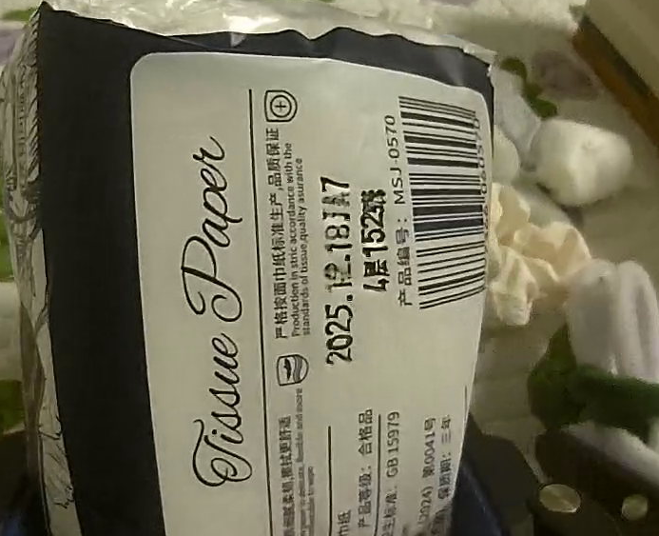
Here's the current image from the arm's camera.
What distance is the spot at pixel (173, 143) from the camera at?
~6.2cm

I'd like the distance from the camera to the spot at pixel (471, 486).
~8.8cm

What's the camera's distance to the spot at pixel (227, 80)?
~6.4cm

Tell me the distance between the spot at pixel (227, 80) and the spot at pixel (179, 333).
~2.9cm

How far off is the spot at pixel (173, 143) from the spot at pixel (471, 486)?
~6.8cm

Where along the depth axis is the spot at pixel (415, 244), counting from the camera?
~7.8cm

